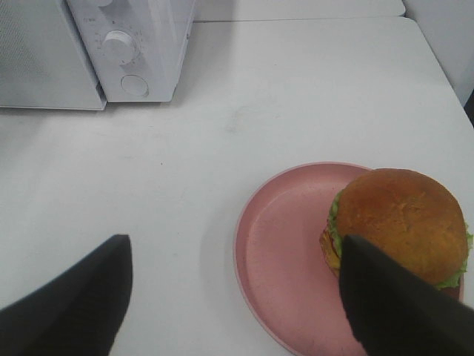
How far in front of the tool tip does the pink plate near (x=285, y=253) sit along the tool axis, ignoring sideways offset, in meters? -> 0.215m
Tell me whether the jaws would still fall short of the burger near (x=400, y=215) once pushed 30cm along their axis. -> no
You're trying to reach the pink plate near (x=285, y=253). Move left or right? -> right
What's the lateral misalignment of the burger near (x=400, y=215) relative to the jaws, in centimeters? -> 12.6cm to the right
